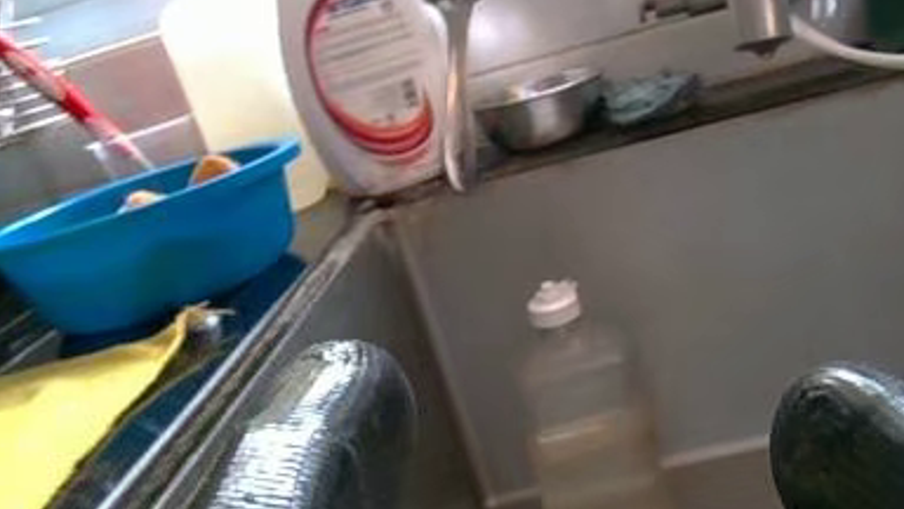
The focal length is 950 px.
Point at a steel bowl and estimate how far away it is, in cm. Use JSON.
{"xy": [540, 114], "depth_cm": 57.1}
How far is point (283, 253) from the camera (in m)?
0.504
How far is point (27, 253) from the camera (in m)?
0.415
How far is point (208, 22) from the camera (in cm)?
57.8
